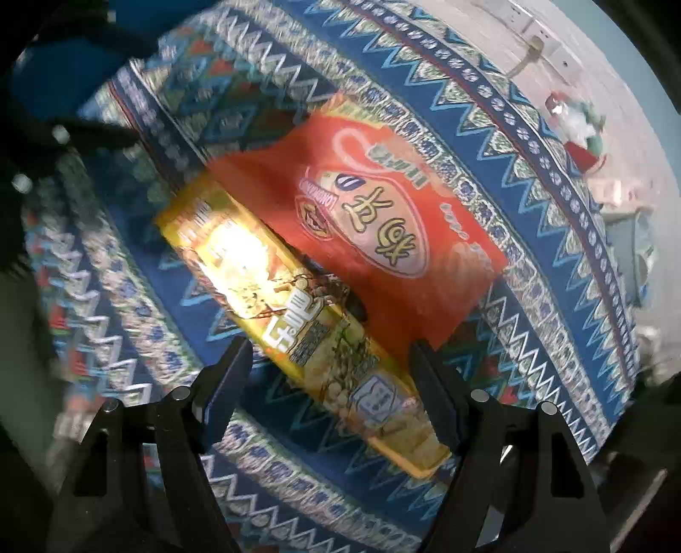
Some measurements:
Where in the image can you see an orange chip bag? Answer in JSON. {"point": [382, 221]}
At which pixel can you see a yellow snack pack, and how far away, in inches? Answer in JSON. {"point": [298, 324], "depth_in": 4}
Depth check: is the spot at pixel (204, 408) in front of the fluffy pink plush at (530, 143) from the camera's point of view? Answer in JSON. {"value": null}
I'd like the distance from the camera to the patterned counter at (532, 212). [inches] A rough figure will do. Answer in JSON. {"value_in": 6}
Can you measure the spot at pixel (173, 369) to the spot at pixel (341, 189) (inches)? A rough figure will do. Answer in JSON. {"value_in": 5}
what depth is the spot at pixel (265, 378) at
[inches] A rough figure will do. Answer in JSON. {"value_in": 5}
